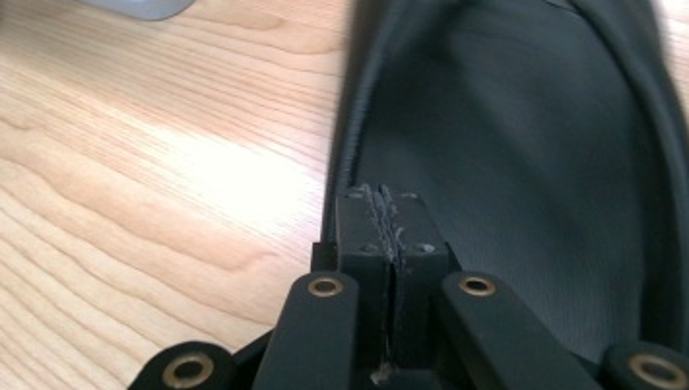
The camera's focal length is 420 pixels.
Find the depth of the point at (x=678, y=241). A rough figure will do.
About 12 centimeters from the camera.
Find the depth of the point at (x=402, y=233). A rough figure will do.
About 9 centimeters from the camera.
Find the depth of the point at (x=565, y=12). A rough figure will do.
About 17 centimeters from the camera.
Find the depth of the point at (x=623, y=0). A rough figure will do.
About 17 centimeters from the camera.
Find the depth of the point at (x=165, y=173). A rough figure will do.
About 17 centimeters from the camera.
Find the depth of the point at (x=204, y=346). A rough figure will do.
About 6 centimeters from the camera.
